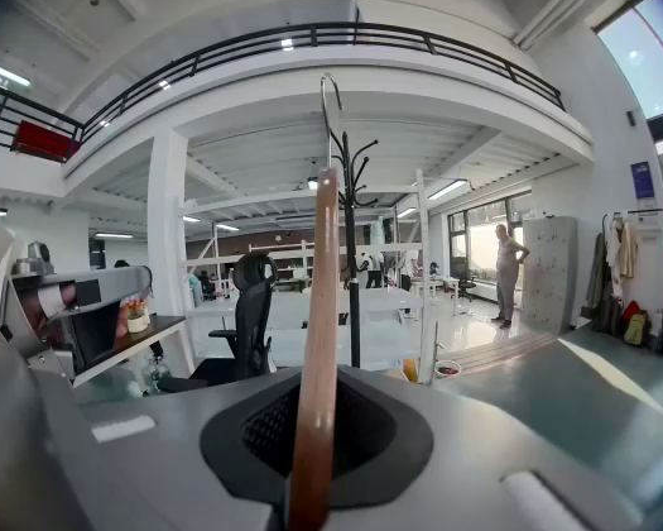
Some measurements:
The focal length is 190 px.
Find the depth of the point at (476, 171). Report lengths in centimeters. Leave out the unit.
291

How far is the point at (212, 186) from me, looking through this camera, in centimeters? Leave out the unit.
270

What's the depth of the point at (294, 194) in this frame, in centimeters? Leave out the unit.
128

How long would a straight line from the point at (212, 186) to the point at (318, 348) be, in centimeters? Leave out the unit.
351

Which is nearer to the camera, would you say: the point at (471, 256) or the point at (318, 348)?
point at (318, 348)

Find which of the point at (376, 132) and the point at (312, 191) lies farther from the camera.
point at (376, 132)

